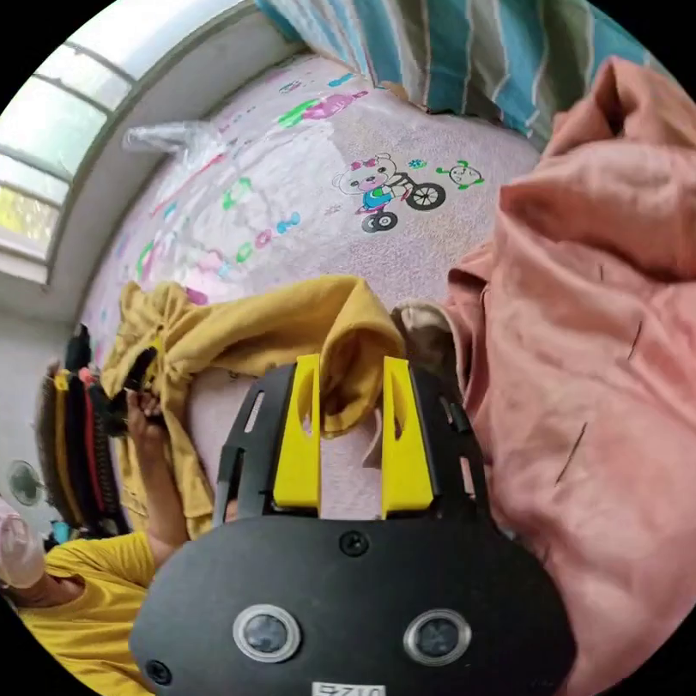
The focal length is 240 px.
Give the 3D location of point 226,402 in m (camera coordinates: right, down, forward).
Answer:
(-0.209, 0.092, 0.376)

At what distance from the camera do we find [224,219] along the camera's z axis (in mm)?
471

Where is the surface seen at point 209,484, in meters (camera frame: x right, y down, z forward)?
(-0.262, 0.255, 0.364)

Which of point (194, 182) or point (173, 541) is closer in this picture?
point (173, 541)

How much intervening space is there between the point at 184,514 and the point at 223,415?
0.803 ft

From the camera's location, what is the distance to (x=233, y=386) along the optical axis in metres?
0.37

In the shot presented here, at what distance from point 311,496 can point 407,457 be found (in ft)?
0.10

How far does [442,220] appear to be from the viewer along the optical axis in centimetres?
28.4

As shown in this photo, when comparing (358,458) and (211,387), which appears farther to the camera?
(211,387)

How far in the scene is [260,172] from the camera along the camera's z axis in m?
0.45

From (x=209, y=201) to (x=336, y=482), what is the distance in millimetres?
722

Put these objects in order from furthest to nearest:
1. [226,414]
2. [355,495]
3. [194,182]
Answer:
[194,182], [226,414], [355,495]

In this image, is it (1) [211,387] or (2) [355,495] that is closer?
(2) [355,495]

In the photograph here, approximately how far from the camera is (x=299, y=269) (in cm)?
35.6

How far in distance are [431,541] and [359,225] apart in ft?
1.20

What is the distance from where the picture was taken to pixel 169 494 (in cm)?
34.6

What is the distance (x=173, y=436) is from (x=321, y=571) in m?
0.49

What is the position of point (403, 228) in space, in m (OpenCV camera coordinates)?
(0.077, -0.164, 0.303)

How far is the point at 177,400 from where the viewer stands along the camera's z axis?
0.39 m

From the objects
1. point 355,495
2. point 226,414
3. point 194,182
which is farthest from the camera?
point 194,182

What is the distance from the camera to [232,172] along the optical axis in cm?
50.9

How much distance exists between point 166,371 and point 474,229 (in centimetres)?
56.8

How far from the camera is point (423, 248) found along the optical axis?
28.9 cm
